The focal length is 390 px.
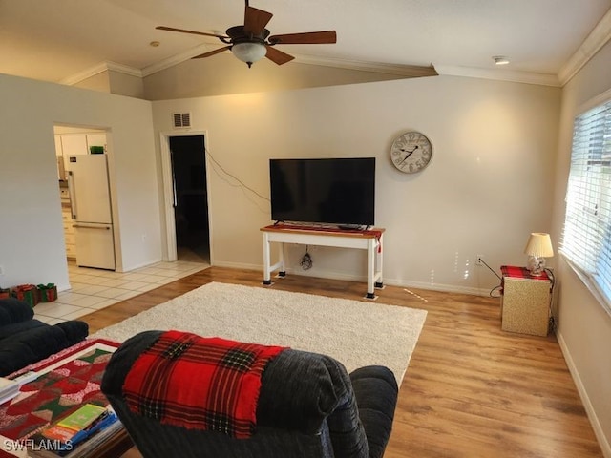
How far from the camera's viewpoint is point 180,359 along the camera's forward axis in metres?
0.99

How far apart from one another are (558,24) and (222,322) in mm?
3530

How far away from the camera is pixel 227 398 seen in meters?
0.91

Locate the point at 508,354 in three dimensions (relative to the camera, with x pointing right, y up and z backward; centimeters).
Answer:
(163, -101, -316)

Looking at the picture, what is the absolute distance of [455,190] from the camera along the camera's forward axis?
4.48 meters

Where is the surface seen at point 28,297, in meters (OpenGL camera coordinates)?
(-2.98, -0.73, -4.21)

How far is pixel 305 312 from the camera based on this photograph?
4.00 m

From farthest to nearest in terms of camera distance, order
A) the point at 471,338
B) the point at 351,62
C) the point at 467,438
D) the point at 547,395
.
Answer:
the point at 351,62 → the point at 471,338 → the point at 547,395 → the point at 467,438

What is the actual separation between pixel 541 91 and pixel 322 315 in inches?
126

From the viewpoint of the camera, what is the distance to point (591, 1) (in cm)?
216

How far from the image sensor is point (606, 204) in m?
2.40

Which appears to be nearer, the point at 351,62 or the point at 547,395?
the point at 547,395

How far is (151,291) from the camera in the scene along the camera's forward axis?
479 centimetres

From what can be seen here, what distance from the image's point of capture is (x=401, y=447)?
2.11 metres

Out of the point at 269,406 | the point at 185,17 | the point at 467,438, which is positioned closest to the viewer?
the point at 269,406

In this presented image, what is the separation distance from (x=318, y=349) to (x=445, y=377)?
0.98 m

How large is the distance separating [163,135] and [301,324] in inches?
153

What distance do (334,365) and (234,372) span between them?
237 millimetres

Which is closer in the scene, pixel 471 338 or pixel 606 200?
pixel 606 200

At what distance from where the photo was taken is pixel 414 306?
419cm

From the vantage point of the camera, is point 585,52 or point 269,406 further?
point 585,52

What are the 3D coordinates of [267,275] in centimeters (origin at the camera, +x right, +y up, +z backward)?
(-48, -59, -499)

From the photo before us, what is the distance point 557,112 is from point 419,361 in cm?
293
